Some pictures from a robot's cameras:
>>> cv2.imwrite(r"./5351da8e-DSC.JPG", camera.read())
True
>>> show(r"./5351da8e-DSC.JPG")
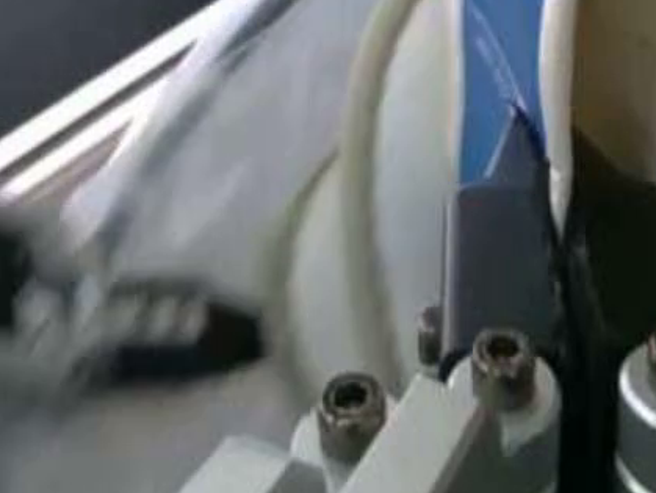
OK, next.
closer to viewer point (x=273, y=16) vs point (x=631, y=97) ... point (x=631, y=97)
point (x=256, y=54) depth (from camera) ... 26.0 centimeters
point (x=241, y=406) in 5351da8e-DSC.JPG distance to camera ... 26.0 centimeters
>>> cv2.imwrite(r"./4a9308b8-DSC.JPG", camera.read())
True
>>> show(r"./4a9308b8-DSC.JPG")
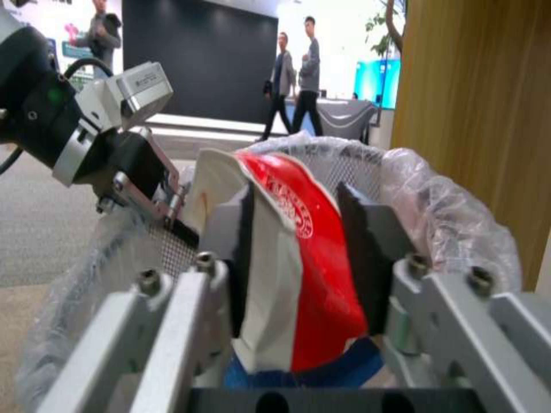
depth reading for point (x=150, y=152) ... 21.4 centimeters
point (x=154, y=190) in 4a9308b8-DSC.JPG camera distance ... 22.2 centimeters
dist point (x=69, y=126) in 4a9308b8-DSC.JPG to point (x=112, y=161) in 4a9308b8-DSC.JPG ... 3.1 centimeters
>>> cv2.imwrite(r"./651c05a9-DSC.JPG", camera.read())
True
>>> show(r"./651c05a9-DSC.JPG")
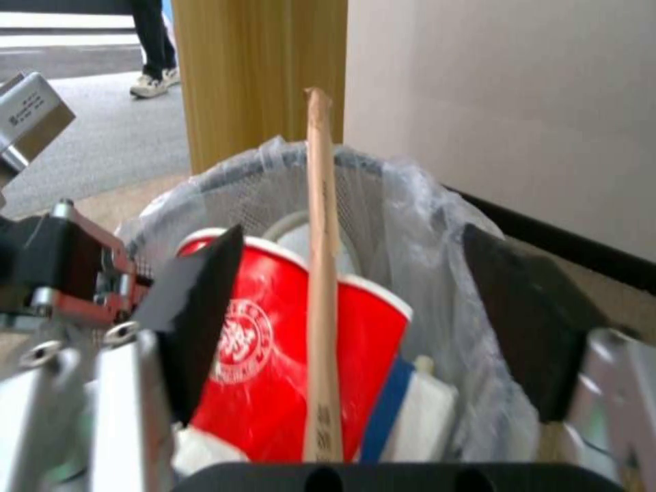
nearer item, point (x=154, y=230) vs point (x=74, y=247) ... point (x=74, y=247)
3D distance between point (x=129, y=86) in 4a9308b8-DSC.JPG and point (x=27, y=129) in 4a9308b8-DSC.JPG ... 6.8 centimeters
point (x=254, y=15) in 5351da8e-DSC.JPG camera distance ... 26.3 centimeters
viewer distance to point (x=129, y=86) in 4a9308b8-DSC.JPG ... 21.7 centimeters
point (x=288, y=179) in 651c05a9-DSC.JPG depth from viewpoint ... 26.8 centimeters
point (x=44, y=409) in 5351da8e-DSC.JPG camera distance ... 25.2 centimeters
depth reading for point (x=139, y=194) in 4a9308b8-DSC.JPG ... 21.0 centimeters
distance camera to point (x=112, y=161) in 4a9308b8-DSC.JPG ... 20.5 centimeters
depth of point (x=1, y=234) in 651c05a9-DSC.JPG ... 16.4 centimeters
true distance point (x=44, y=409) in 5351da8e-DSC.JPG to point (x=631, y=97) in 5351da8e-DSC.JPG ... 19.3 centimeters
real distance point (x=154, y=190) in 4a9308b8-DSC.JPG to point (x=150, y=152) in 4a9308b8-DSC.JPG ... 2.3 centimeters
